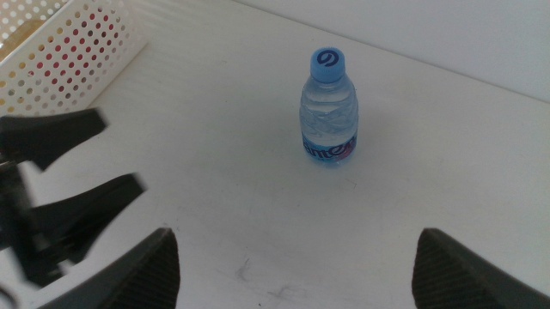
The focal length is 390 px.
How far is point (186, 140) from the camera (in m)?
0.521
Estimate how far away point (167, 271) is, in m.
0.109
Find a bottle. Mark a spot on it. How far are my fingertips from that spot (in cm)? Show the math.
Where the fingertips would meet: pixel (293, 261), depth ≈ 11.9 cm
Bottle: pixel (329, 106), depth ≈ 39.3 cm
Ahead = object depth - fingertip depth = 39.3 - 11.9 = 27.4 cm
Right of the fingertips ≈ 5.4 cm
Down from the fingertips ≈ -8.2 cm
Straight-line distance = √(ahead² + right² + down²) = √(27.4² + 5.4² + (-8.2)²) = 29.1 cm
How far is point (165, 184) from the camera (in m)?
0.491
